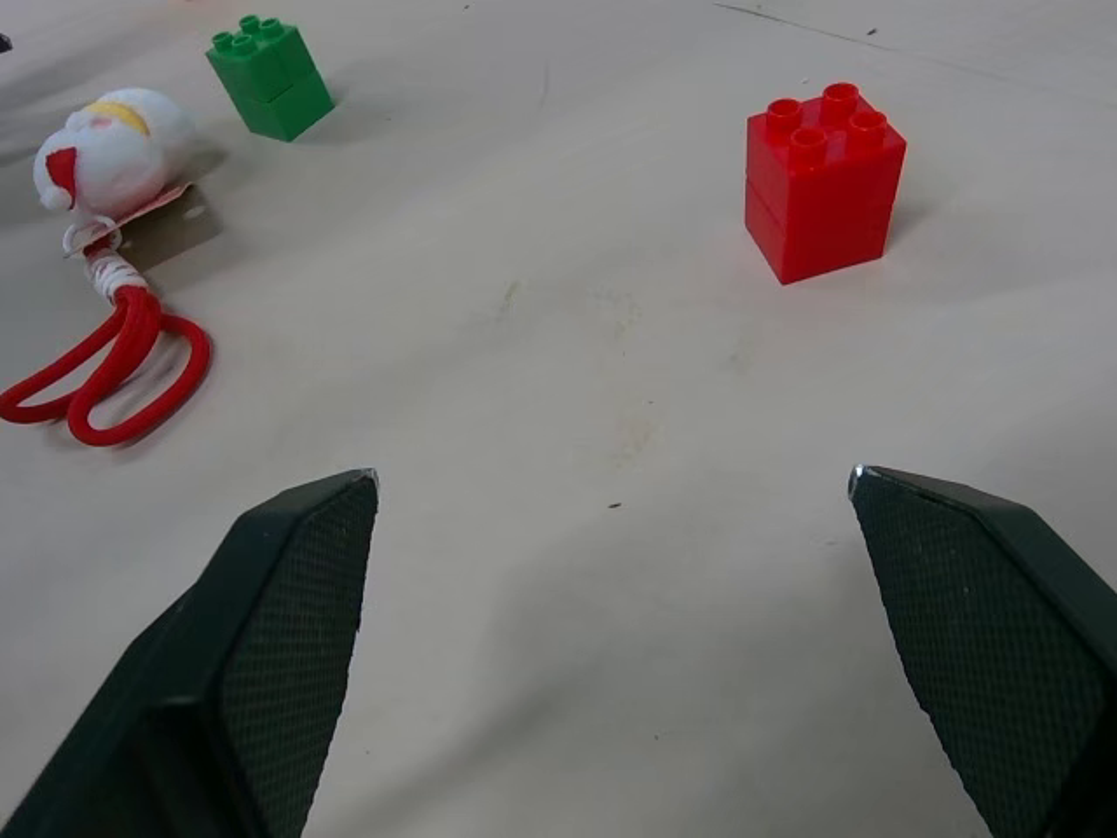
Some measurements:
Seen from the camera, the red cube @ <824, 180> lies at a depth of 7 inches.
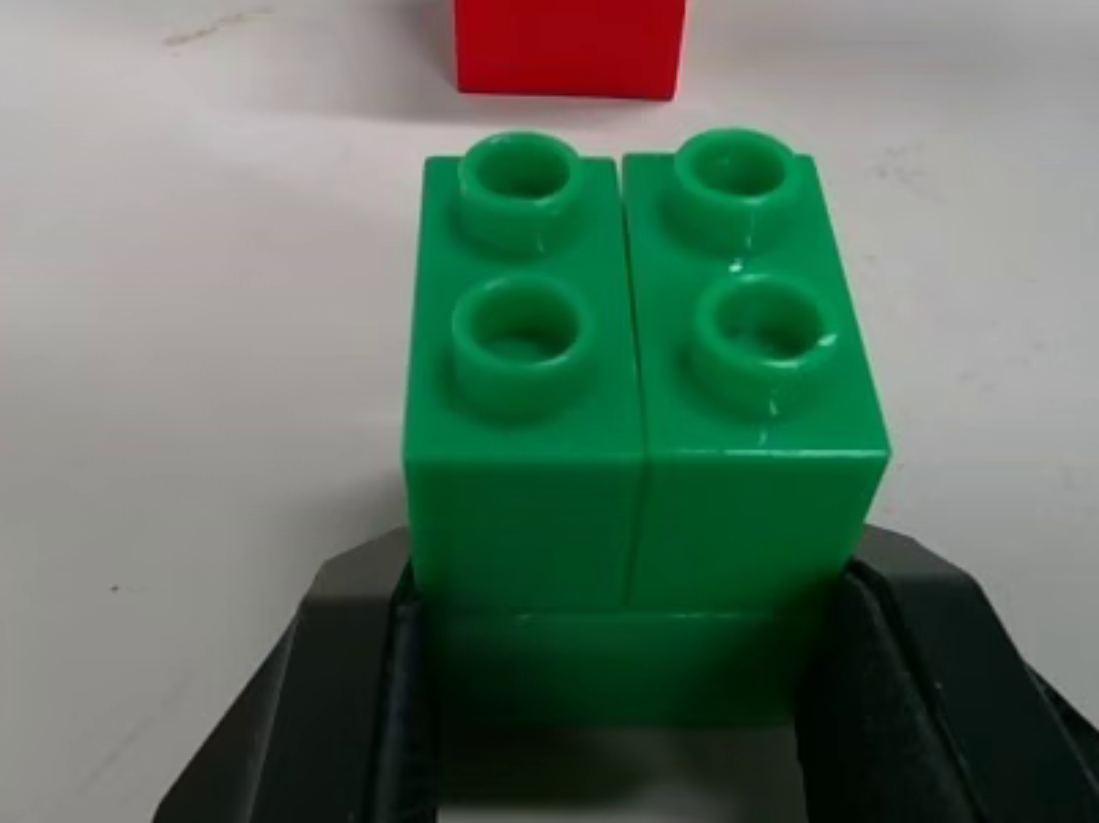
Seen from the camera, the green cube @ <645, 426> lies at a depth of 3 inches.
